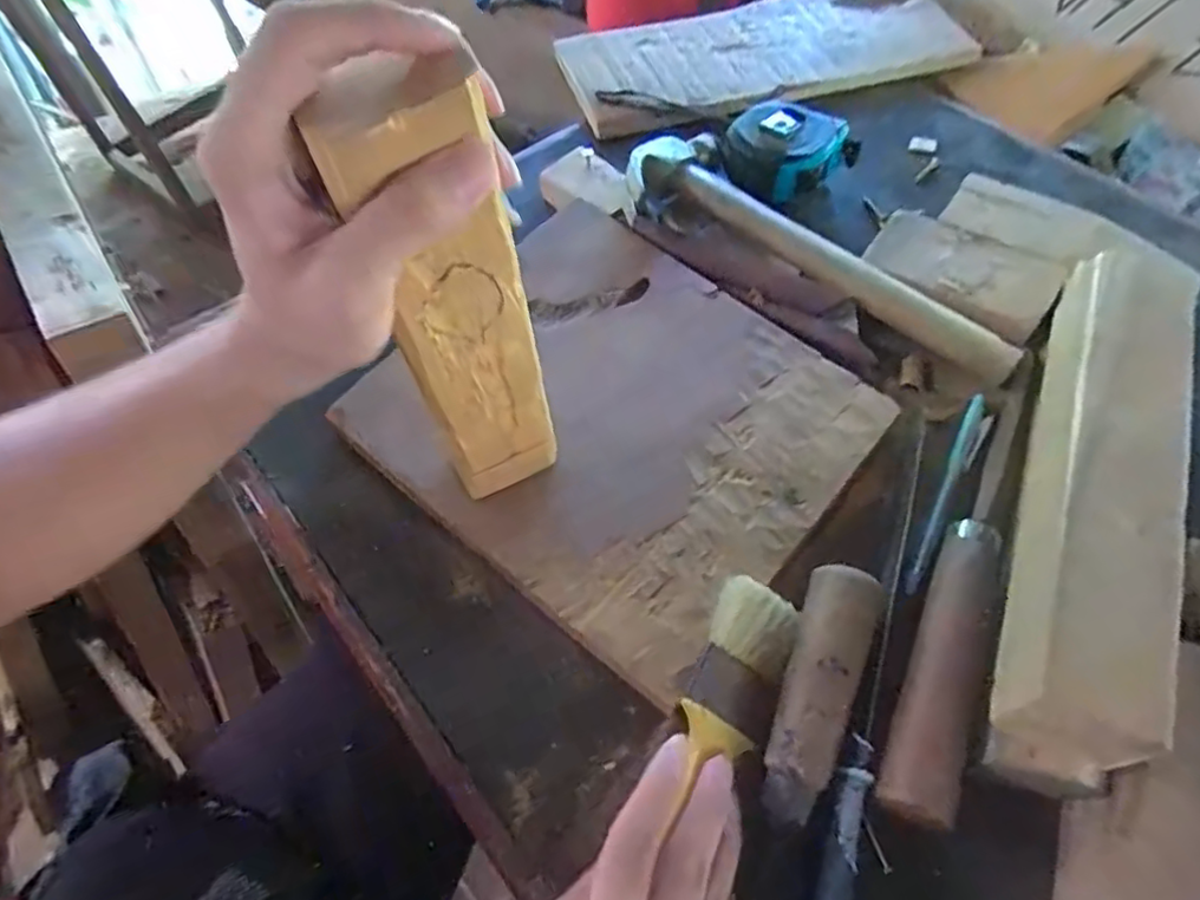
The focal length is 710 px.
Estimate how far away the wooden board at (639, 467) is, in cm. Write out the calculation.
Edges: (357, 380), (698, 655)
Physical span ≈ 25.0 cm
Span in pixels = √((698 - 357)² + (655 - 380)²) = 438 px
Depth = focal length × physical span / span in pixels = 710 × 25.0 / 438 = 40.5 cm
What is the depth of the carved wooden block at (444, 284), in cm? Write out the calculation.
Edges: (366, 54), (484, 498)
Physical span ≈ 18.8 cm
Span in pixels = √((484 - 366)² + (498 - 54)²) = 459 px
Depth = focal length × physical span / span in pixels = 710 × 18.8 / 459 = 29.1 cm
